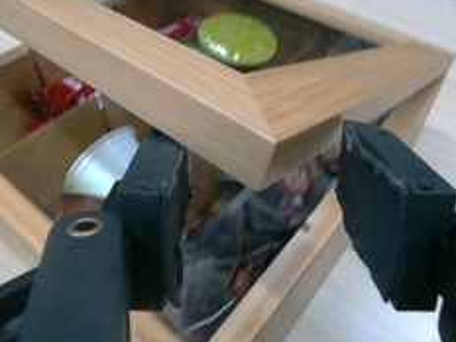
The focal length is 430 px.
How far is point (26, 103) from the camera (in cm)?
29.1
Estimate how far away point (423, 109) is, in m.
0.249
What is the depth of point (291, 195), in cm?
20.6
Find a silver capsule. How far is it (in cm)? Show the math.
Pixel: (97, 164)
Endpoints: (76, 196), (130, 128)
Size in the image = √((130 - 76)² + (196 - 128)²) = 87 px
Physical size ≈ 4.8 cm
Distance = focal length · physical size / size in the image = 430 · 4.8 / 87 = 23.7 cm
